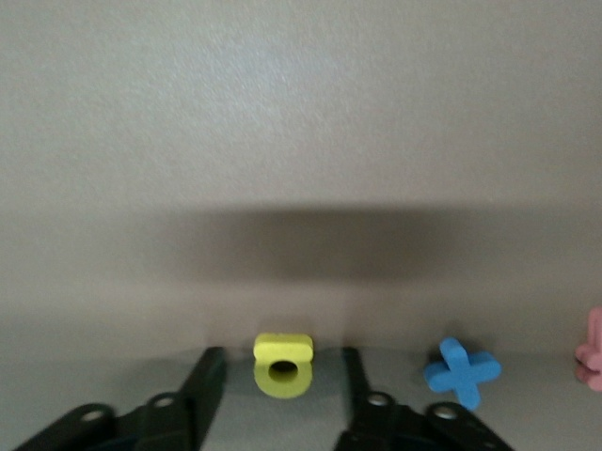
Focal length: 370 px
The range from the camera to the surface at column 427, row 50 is 5.2 in.
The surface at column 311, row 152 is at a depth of 5.5 in.
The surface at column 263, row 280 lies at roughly 5.8 in from the camera.
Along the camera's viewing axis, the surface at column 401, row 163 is 5.5 in out.
